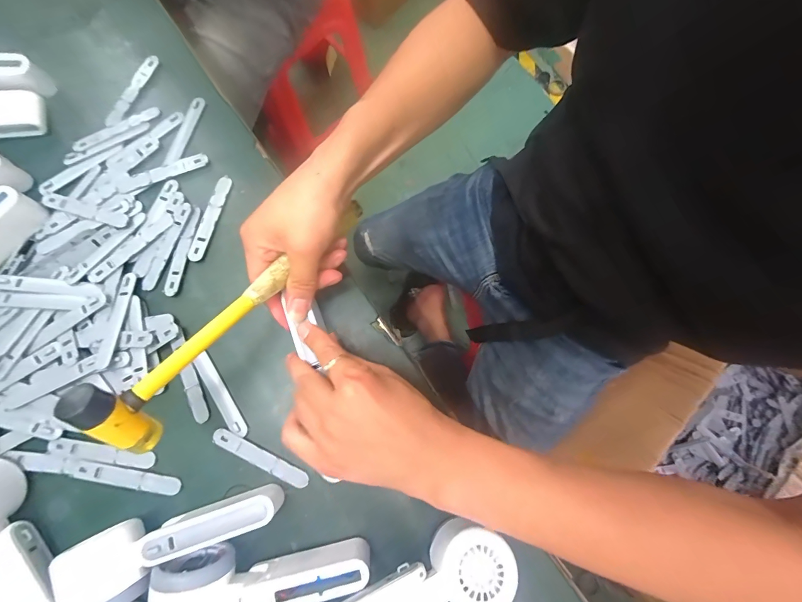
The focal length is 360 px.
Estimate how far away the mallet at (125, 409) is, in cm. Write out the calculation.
Opposite edges: (56, 418), (361, 215)
Physical span ~ 29.3 cm
Span in pixels = sqrt((361 - 56)**2 + (418 - 215)**2) = 366 px
Distance from the camera = focal length * physical span / span in pixels = 360 * 29.3 / 366 = 28.8 cm
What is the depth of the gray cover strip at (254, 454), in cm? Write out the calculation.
Opposite edges: (213, 433), (307, 484)
Physical span ~ 9.7 cm
Span in pixels = sqrt((307 - 213)**2 + (484 - 433)**2) = 107 px
Distance from the camera = focal length * physical span / span in pixels = 360 * 9.7 / 107 = 32.6 cm
